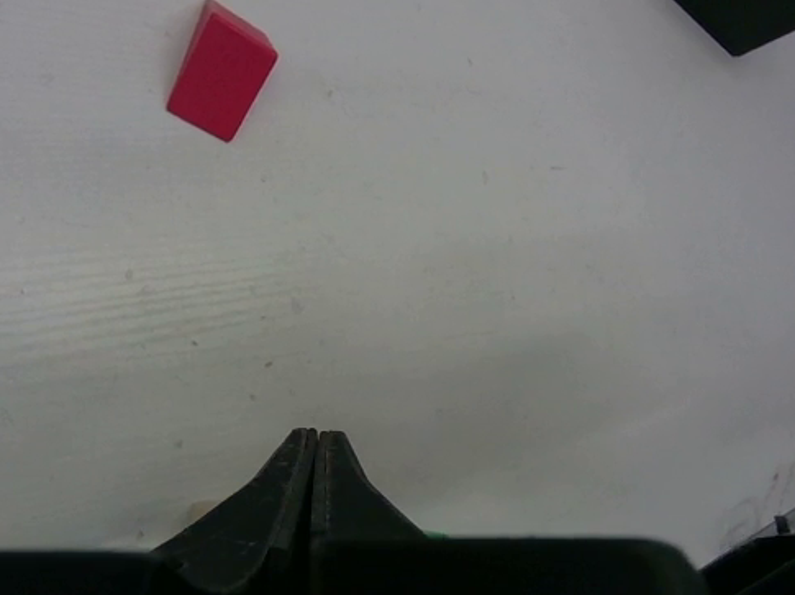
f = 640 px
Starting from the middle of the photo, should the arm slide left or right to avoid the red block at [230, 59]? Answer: right
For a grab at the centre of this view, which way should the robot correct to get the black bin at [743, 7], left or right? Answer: right
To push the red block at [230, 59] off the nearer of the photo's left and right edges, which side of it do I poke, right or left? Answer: right
